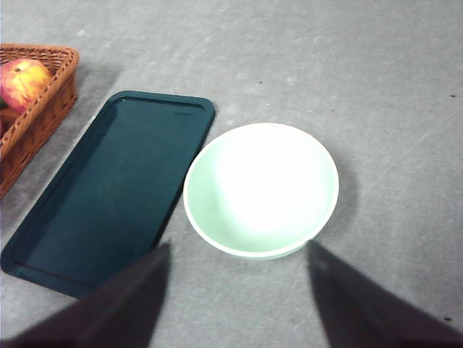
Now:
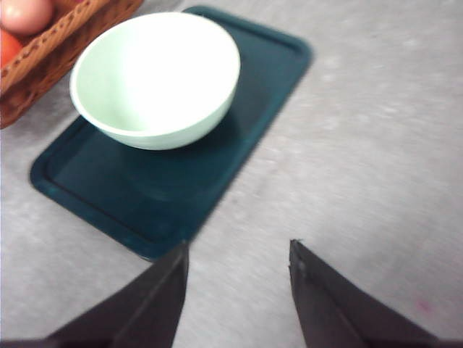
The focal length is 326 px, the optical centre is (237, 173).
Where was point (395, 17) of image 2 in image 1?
[276, 62]
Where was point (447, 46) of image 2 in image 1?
[319, 74]
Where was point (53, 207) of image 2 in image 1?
[23, 285]
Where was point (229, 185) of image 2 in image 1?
[163, 228]
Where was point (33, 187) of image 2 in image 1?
[5, 272]
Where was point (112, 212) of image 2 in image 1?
[71, 276]
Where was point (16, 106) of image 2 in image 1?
out of view
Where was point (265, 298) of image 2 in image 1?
[203, 312]
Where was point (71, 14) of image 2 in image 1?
[13, 127]
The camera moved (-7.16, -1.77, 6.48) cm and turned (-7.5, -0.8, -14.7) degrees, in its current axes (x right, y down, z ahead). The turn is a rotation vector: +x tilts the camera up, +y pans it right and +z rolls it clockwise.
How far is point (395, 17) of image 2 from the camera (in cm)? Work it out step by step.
Same point in image 1: (276, 62)
Lens distortion: small
Corrected for the turn = (276, 62) rotated by (7.5, 0.8, 14.7) degrees = (317, 27)
Parallax in x = 317 - 395 = -78 px
Pixels from centre = 317 - 237 = 80 px
Depth = (focal length * move right - pixels from centre * move ahead) / parallax = (326 * (-7.16) - 80 * 6.48) / (-78) = (-2334.16 - 518.4) / (-78) = -2852.56 / (-78) = 36.6 cm
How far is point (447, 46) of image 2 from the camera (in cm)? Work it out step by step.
Same point in image 1: (319, 74)
Lens distortion: small
Corrected for the turn = (319, 74) rotated by (7.5, 0.8, 14.7) degrees = (357, 52)
Parallax in x = 357 - 447 = -90 px
Pixels from centre = 357 - 237 = 120 px
Depth = (focal length * move right - pixels from centre * move ahead) / parallax = (326 * (-7.16) - 120 * 6.48) / (-90) = (-2334.16 - 777.6) / (-90) = -3111.76 / (-90) = 34.6 cm
